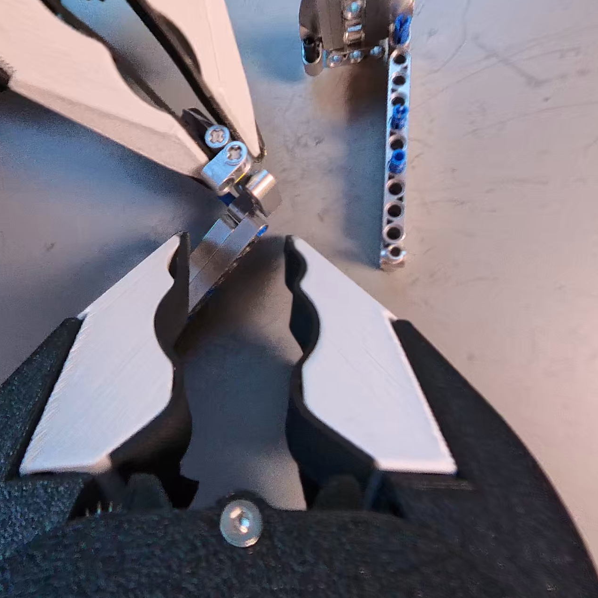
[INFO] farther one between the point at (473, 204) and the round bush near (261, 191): the point at (473, 204)
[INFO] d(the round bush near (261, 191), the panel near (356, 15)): 3.0 inches
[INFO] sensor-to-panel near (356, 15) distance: 5.2 inches
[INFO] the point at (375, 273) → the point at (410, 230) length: 0.8 inches
